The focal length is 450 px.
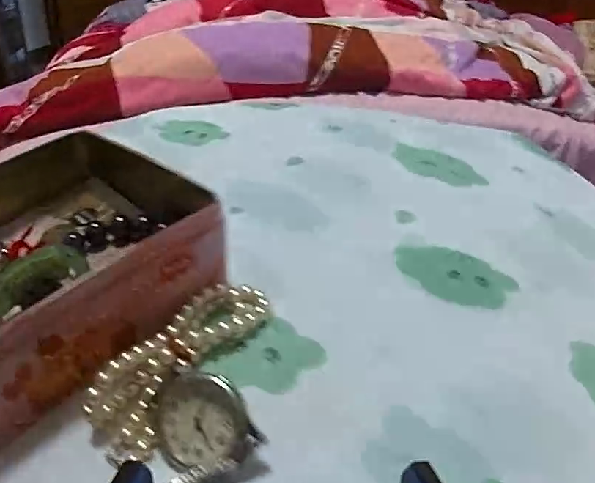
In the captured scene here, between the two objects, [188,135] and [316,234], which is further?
[188,135]

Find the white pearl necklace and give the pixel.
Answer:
(175,352)

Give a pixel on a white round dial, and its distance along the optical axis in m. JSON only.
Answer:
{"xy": [204, 422], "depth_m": 0.139}

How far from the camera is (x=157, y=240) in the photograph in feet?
0.552

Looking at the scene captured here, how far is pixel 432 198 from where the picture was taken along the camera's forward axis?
282 millimetres

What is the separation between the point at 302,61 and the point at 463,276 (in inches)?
30.28

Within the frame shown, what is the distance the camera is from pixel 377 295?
211mm

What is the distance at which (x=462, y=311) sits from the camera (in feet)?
0.669

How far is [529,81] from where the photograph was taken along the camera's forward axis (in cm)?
104.8

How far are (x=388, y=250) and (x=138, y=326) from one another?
135 mm

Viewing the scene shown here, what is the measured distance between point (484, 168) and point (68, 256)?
11.21 inches

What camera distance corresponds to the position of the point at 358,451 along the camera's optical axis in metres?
0.146

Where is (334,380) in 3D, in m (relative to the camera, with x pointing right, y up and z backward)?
(0.015, -0.054, -0.172)

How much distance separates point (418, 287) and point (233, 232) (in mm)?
104

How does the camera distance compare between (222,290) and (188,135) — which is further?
(188,135)

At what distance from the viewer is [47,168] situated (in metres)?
0.260

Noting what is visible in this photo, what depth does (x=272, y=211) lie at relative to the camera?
0.267m

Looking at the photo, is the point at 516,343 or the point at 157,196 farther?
the point at 157,196

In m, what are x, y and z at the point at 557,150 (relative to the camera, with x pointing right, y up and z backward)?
(0.654, 0.269, -0.997)
